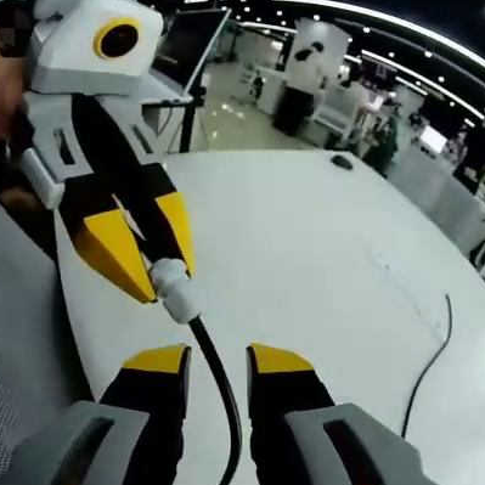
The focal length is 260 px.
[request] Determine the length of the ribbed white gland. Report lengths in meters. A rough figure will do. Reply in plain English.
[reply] It's about 0.03 m long.
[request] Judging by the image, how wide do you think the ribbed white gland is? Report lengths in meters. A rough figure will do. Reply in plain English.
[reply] 0.02 m
